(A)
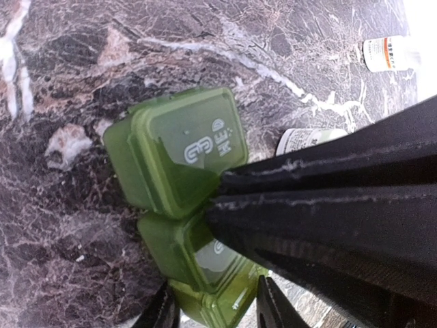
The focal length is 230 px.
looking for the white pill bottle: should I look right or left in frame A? right
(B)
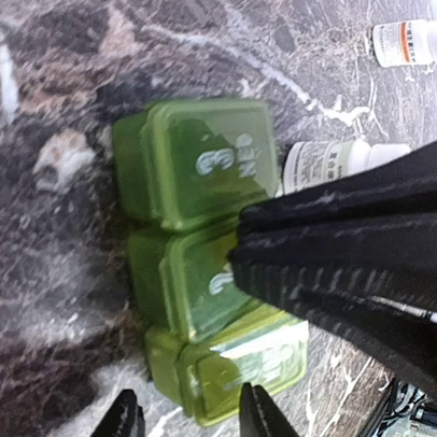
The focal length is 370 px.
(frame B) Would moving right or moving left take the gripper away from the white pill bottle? left
